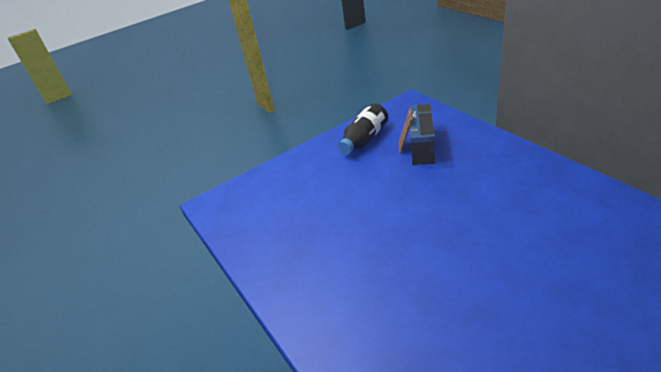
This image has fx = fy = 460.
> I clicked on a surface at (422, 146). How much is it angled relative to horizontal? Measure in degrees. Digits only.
90
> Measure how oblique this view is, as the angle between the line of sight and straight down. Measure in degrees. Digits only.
52
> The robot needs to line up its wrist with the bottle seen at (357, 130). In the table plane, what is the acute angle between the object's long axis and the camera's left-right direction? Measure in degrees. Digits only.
56
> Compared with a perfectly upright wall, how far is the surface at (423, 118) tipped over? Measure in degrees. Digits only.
90
